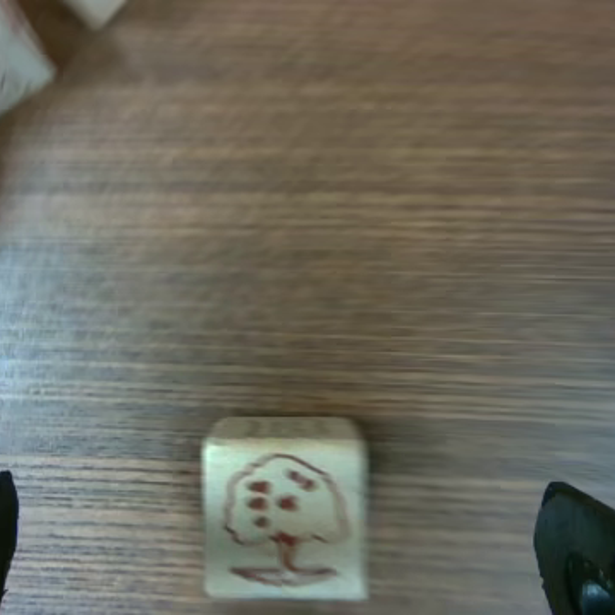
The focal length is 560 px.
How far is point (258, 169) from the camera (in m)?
0.141
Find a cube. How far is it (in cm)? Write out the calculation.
Pixel: (284, 463)
Edge pixels: (204, 508), (364, 508)
Apparent span = 364 − 204 = 160 px
Real span ≈ 3.1 cm
Distance = focal length × real span ÷ apparent span = 560 × 3.1 ÷ 160 = 10.8 cm
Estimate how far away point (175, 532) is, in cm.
13.7
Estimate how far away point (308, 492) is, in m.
0.106
